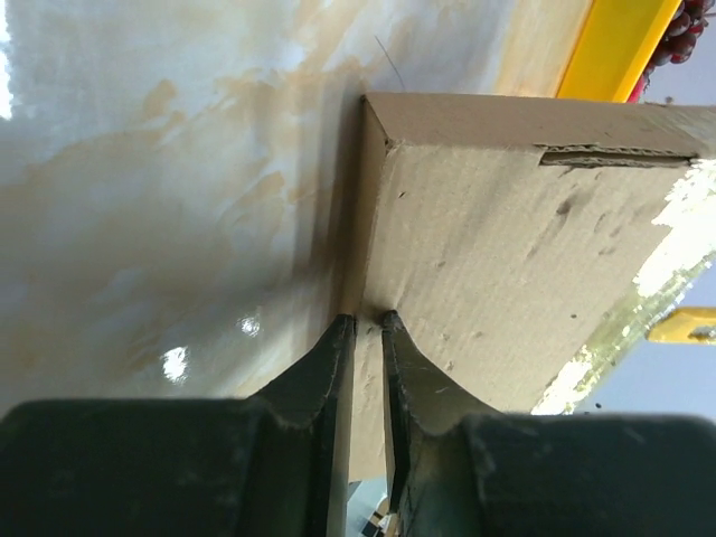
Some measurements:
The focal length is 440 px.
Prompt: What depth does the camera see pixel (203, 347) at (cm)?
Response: Depth: 10.9 cm.

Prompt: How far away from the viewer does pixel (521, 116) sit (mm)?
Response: It's 123 mm away.

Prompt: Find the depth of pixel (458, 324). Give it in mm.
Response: Looks like 153 mm.

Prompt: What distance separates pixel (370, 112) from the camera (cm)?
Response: I'd say 11.4 cm.

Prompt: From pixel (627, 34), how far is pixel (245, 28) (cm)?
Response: ~42.5 cm

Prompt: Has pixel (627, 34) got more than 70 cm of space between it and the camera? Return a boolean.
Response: False

